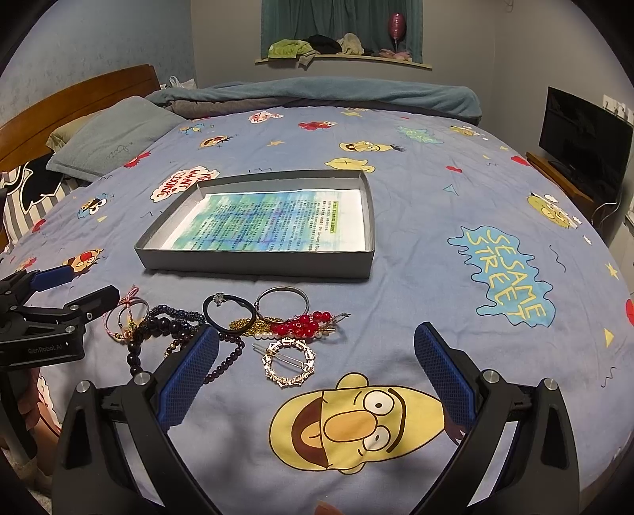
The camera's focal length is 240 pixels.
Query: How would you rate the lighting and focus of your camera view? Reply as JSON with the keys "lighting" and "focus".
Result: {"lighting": "adequate indoor light", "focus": "mostly sharp"}
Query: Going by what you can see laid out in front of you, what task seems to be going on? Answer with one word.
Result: Tidying
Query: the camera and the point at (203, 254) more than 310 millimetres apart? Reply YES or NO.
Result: NO.
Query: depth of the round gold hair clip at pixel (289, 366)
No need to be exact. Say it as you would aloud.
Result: One hundred seventy-six millimetres.
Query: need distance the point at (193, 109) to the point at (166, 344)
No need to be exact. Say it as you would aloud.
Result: One thousand three hundred eight millimetres.
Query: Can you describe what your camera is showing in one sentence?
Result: Gripper jaws with blue pads reach over a bed with a cartoon-print blue cover, where bracelets and hair accessories lie in front of a shallow grey box, with a window and a dark TV screen in the background.
